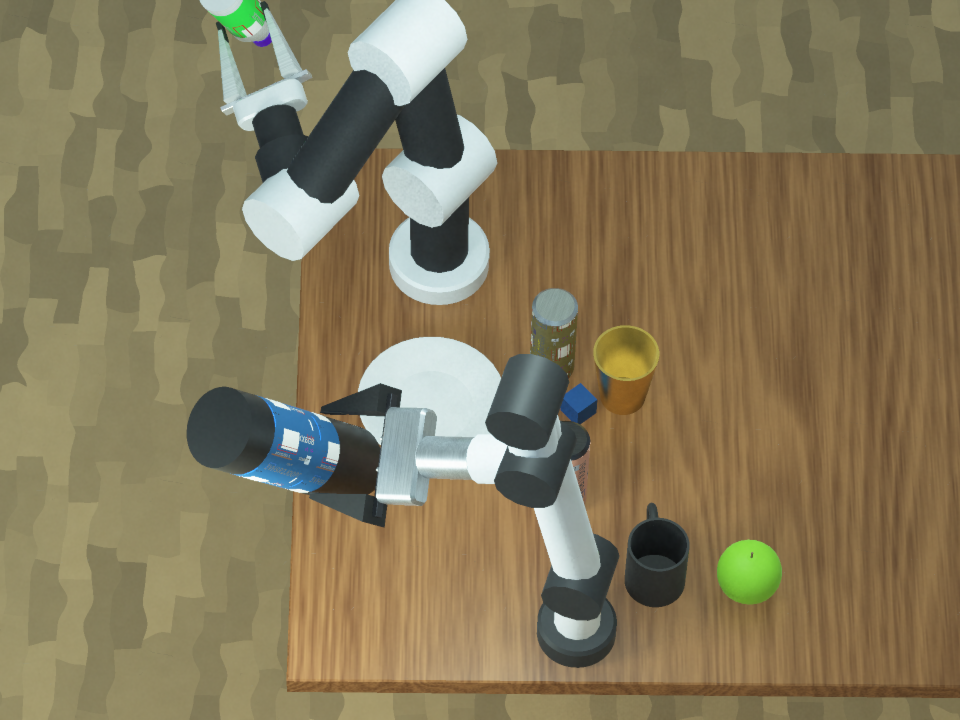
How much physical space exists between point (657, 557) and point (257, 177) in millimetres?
1320

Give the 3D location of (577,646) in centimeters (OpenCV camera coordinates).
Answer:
(10.9, 32.1, 418.6)

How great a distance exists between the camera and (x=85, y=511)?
508.9 centimetres

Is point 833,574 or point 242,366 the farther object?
point 242,366

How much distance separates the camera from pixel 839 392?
4413mm

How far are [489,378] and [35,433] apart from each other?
0.984 meters

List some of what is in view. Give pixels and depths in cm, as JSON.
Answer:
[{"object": "bottle", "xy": [281, 444], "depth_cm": 397.6}, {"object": "can", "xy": [555, 327], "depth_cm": 430.5}]

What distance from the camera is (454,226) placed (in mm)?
4381

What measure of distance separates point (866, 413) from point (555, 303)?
39.8 centimetres

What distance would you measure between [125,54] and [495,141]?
0.566 m

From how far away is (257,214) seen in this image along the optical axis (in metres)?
4.268

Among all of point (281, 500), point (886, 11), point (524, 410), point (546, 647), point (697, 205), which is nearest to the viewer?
point (524, 410)

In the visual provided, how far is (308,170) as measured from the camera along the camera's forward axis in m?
4.237

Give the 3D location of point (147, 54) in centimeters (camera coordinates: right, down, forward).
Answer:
(-49.0, -45.0, 551.0)

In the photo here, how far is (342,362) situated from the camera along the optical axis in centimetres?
442.6

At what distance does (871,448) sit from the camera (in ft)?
14.343

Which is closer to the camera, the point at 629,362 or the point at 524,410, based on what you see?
the point at 524,410

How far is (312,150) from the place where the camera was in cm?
423.2
